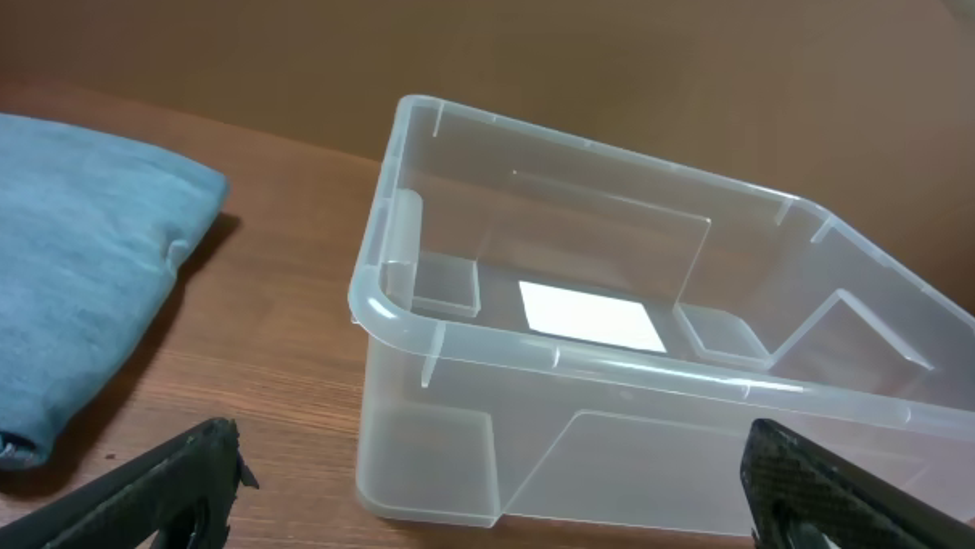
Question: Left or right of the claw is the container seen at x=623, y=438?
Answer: Right

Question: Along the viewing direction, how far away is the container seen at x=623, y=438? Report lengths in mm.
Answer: 218 millimeters

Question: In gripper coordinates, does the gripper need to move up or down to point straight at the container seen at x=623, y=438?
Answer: Down

